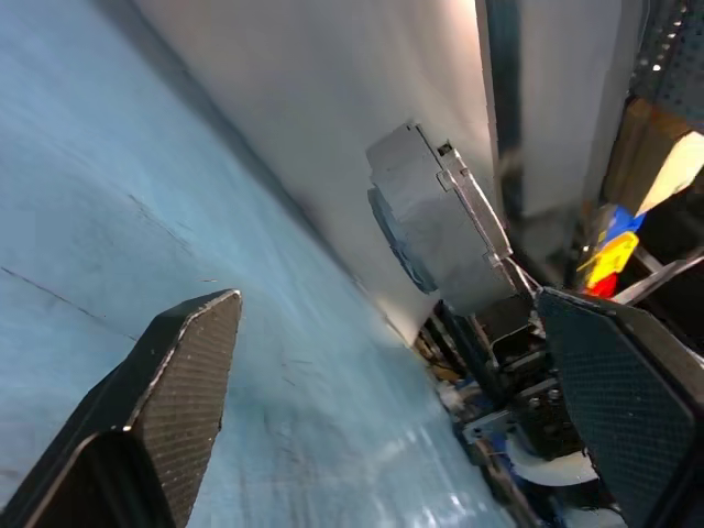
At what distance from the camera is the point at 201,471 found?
7.9 cm

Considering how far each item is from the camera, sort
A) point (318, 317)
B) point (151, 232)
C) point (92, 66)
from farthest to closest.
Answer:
point (318, 317) → point (92, 66) → point (151, 232)

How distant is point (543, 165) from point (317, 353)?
2.182 ft

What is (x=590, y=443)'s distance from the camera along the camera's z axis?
0.276ft

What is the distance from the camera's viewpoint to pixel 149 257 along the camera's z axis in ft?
0.673

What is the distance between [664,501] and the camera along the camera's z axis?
6.4 centimetres

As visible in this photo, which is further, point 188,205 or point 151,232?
point 188,205

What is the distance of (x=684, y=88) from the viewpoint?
55.3 cm

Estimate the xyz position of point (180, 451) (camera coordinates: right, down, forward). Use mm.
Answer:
(-28, 30, 70)

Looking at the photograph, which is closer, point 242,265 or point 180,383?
point 180,383

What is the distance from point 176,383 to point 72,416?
1.4 cm

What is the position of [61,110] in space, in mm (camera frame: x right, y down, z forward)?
(-145, -79, 213)

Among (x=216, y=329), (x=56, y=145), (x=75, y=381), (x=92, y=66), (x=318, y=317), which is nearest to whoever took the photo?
(x=216, y=329)

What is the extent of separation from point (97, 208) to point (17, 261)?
0.065 meters

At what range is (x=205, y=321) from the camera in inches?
3.24

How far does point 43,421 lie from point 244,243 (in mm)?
275

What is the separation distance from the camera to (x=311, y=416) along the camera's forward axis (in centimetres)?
26.8

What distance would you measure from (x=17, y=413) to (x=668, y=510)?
132 mm

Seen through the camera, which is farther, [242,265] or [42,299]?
[242,265]

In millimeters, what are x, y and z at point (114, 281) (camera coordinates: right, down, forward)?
(-94, 5, 170)

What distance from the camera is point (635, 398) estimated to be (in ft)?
0.224

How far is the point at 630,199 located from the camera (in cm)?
76.3
